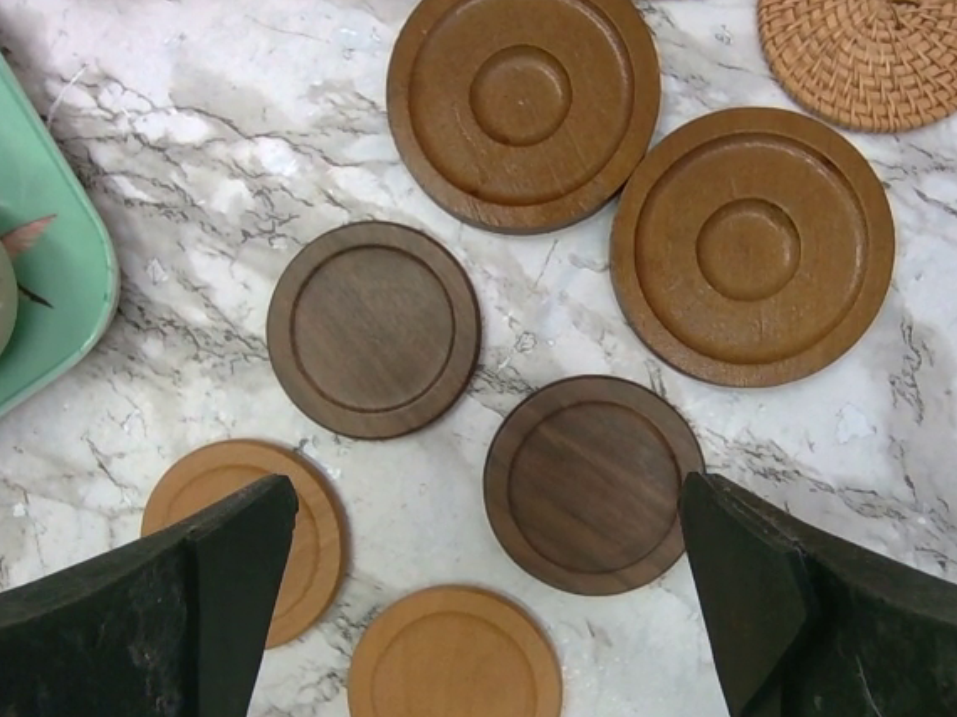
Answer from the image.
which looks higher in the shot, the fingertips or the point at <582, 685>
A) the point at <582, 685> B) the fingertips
B
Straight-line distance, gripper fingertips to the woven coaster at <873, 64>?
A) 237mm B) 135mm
A
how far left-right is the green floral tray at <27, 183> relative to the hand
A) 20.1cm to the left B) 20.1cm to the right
A
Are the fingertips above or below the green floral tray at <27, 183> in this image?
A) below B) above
A
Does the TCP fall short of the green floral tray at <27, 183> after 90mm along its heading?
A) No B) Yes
B
